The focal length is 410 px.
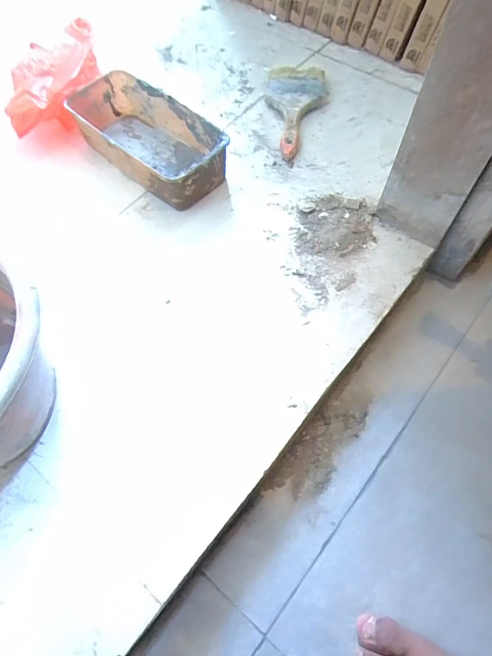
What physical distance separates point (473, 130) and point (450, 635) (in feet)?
1.650

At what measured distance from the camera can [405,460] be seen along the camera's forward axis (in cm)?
48.3

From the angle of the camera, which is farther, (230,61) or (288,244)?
(230,61)

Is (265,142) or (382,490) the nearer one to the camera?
(382,490)

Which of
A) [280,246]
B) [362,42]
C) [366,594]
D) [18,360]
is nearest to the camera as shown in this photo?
[18,360]

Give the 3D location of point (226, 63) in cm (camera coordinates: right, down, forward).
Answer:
(-3.6, -48.8, 75.7)

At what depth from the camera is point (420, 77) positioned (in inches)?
27.76

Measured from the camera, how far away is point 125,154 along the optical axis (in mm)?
572

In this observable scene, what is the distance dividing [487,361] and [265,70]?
608mm

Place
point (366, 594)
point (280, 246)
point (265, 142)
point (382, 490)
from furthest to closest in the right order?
point (265, 142), point (280, 246), point (382, 490), point (366, 594)

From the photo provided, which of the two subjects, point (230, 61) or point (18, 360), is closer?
point (18, 360)

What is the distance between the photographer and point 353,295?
1.713 ft

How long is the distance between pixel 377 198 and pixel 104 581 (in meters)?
0.571

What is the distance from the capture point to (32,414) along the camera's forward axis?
401 mm

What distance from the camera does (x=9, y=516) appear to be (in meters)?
0.415

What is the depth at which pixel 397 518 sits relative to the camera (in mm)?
455

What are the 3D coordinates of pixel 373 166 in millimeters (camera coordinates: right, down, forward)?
(193, -244, 619)

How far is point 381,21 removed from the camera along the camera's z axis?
70.4 centimetres

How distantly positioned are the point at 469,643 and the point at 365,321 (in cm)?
34.0

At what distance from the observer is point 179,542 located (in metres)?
0.407

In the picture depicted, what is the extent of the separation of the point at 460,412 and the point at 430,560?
173mm

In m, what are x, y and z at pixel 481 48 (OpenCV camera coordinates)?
(0.204, -0.243, 0.356)

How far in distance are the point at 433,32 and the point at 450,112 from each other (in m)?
0.335
